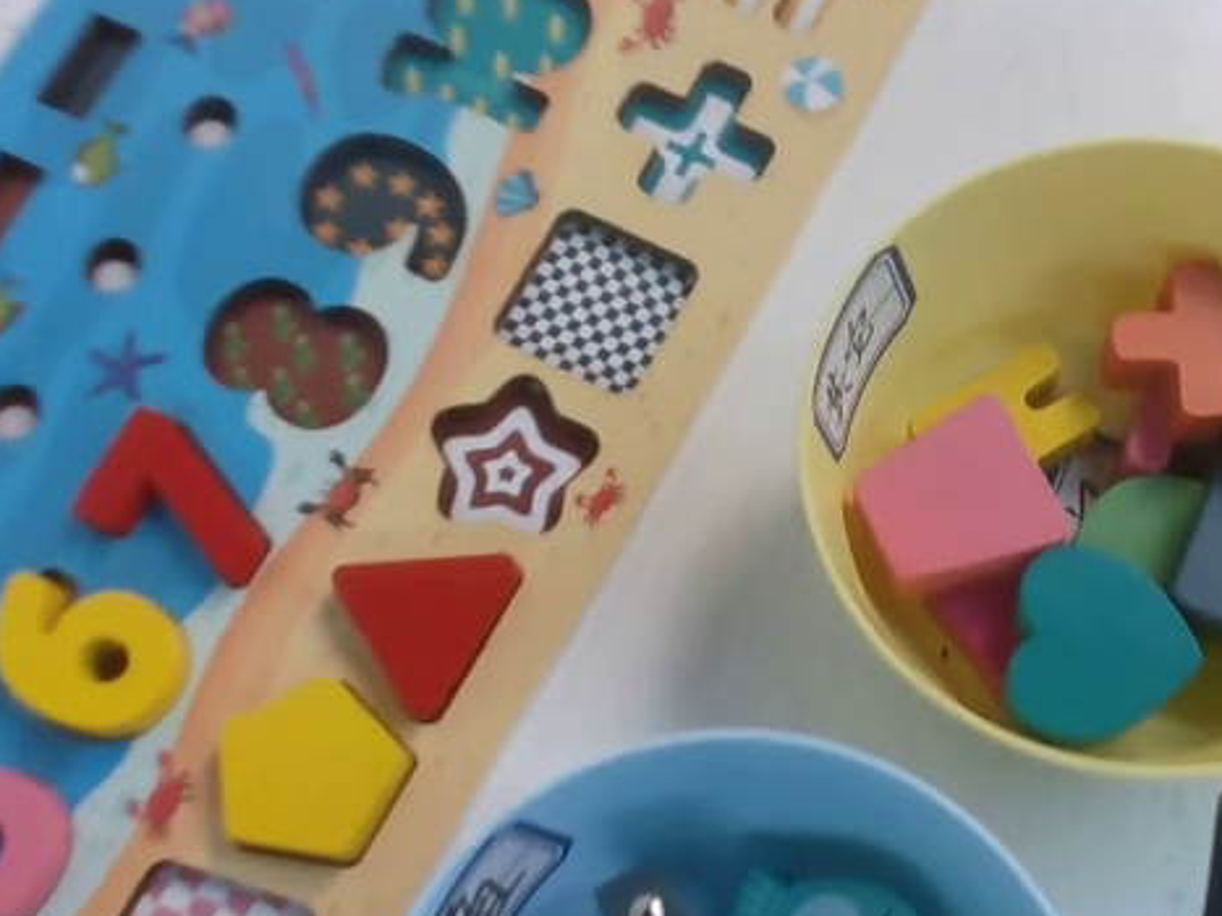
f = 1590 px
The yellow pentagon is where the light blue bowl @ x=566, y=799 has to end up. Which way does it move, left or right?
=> left
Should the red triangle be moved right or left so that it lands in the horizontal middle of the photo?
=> right
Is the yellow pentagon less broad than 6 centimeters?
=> yes
